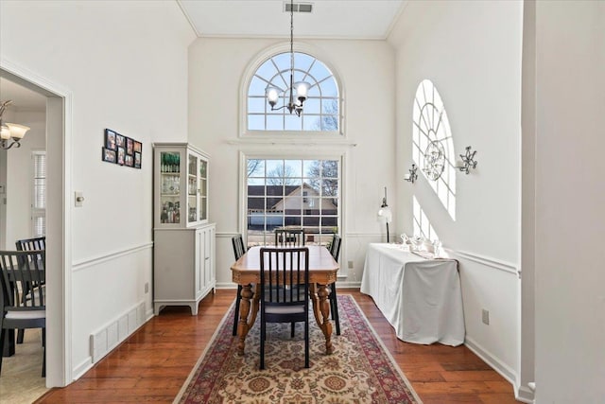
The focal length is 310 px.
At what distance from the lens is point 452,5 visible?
3.22 metres

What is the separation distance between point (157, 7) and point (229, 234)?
3.15 m

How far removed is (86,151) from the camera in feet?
8.62

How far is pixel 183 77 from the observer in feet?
15.5

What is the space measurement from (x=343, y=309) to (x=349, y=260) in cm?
115

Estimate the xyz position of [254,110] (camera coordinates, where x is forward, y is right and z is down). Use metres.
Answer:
(5.05, -0.78, -1.49)

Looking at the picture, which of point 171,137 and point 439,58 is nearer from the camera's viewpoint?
point 439,58

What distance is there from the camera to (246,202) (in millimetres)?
4980

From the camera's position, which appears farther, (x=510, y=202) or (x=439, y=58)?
(x=439, y=58)

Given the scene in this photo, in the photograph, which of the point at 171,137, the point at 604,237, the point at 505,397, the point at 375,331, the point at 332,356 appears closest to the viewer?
the point at 604,237

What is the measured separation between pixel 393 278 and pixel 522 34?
2419mm

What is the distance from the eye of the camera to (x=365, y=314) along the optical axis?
12.2ft

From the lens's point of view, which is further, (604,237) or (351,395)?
(351,395)

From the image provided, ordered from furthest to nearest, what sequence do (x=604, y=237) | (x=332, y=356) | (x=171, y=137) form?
(x=171, y=137), (x=332, y=356), (x=604, y=237)

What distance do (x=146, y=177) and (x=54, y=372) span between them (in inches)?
83.2

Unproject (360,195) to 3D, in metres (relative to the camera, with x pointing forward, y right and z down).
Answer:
(4.94, 0.93, -0.11)

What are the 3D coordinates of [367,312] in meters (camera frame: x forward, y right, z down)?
(3.80, 0.79, 1.36)

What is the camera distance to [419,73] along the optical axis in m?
4.07

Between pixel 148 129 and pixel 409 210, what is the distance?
11.8 feet

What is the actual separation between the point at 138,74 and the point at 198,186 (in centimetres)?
155

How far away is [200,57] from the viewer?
490 centimetres

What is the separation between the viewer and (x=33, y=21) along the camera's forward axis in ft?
6.79

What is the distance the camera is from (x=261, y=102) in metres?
5.05
